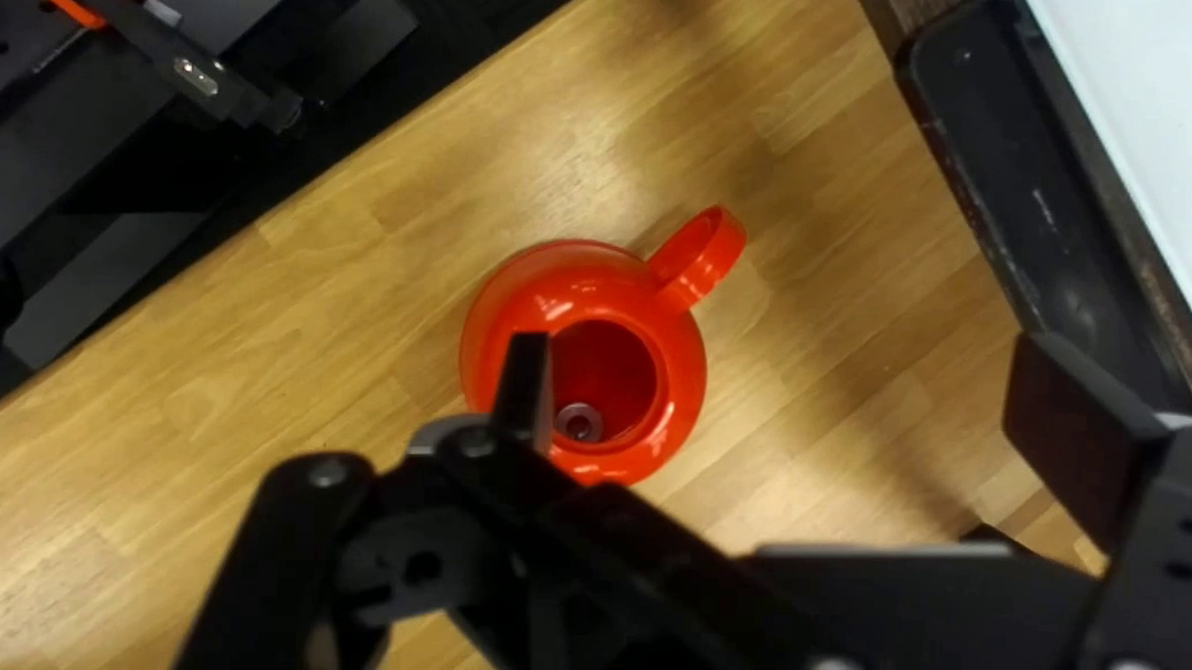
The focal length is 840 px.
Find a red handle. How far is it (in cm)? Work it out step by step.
Pixel: (696, 258)
Opposite edges: (656, 297), (734, 219)
Apparent span = sqrt((734 - 656)^2 + (297 - 219)^2) = 110 px
Real span ≈ 4.4 cm
Distance from the camera = focal length * real span / apparent span = 840 * 4.4 / 110 = 33.6 cm
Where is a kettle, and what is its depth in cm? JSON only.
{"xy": [573, 289], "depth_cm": 33.4}
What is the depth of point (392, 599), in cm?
11.3
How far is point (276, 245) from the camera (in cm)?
38.5
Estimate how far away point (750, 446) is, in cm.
43.2
